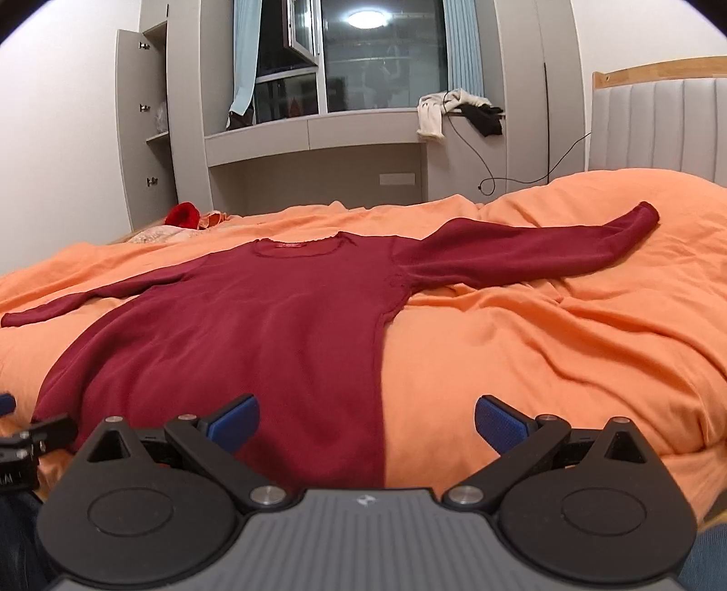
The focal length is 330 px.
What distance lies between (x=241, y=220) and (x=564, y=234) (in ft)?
4.246

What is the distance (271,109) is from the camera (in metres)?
2.279

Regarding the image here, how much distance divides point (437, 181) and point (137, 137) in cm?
201.7

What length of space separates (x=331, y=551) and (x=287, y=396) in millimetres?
219

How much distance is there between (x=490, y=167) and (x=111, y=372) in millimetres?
1937

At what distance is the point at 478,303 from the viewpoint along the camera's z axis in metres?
0.393

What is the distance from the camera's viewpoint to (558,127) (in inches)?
59.53

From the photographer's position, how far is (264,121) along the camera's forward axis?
91.08 inches

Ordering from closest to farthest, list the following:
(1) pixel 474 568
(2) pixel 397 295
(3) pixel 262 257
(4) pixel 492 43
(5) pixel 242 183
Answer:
(1) pixel 474 568 → (2) pixel 397 295 → (3) pixel 262 257 → (4) pixel 492 43 → (5) pixel 242 183

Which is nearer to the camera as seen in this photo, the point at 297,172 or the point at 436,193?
the point at 436,193

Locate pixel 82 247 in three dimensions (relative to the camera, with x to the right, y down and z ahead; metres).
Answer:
(-0.893, -0.213, 0.762)

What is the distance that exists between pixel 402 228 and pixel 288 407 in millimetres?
530

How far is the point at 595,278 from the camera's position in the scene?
395mm

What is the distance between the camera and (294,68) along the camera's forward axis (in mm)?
2040

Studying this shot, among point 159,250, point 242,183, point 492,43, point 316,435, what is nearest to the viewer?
point 316,435

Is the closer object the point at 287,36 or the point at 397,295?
the point at 397,295

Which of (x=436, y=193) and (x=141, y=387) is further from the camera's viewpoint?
(x=436, y=193)

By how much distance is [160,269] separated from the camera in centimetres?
59.5

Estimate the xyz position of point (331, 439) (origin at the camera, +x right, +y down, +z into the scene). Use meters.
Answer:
(-0.026, 0.090, 0.234)

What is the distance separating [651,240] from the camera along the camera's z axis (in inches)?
14.27

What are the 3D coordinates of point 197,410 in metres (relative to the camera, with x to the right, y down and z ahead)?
(-0.138, 0.077, 0.242)

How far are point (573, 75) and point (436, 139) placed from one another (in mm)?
1009

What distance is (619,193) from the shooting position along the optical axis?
44.0cm
